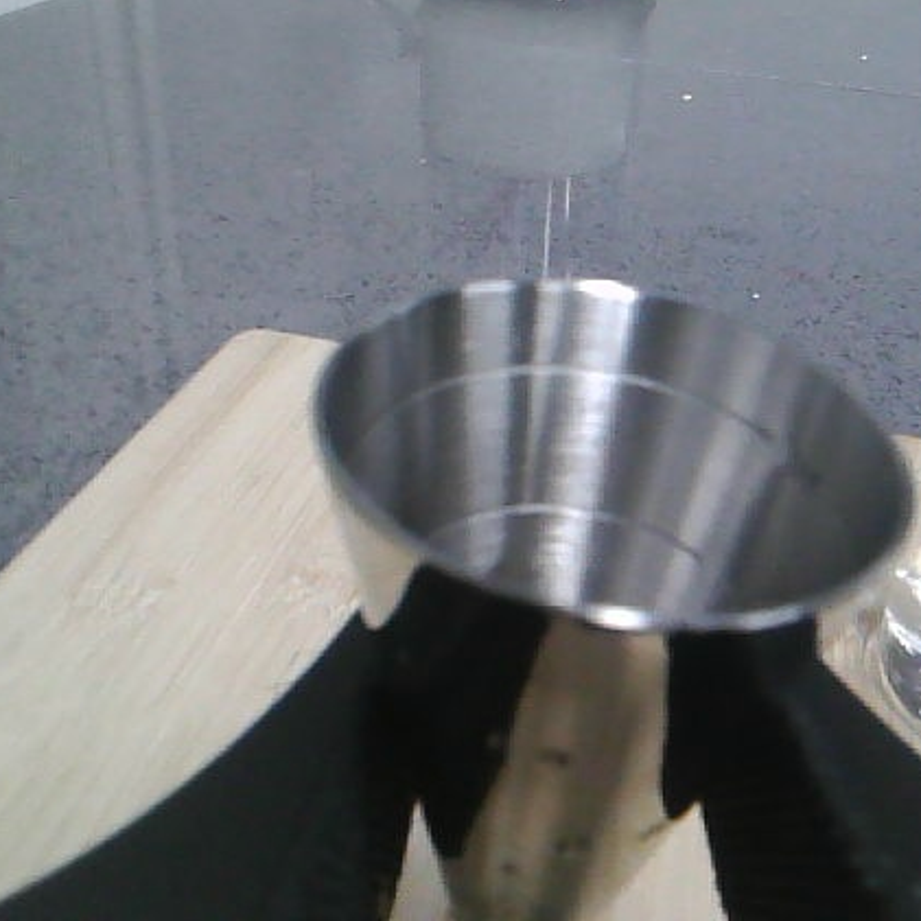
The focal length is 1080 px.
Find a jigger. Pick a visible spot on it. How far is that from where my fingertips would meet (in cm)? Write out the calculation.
Where the fingertips would meet: at (566, 659), depth ≈ 11.6 cm
Jigger: at (596, 482), depth ≈ 12.1 cm
Forward = object depth - fingertip depth = 12.1 - 11.6 = 0.5 cm
Right of the fingertips ≈ 0.3 cm
Down from the fingertips ≈ -1.8 cm
Distance = √(forward² + right² + down²) = √(0.5² + 0.3² + (-1.8)²) = 1.9 cm
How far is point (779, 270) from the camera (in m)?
0.443
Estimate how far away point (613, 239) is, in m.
0.455
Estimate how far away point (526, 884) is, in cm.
10.0
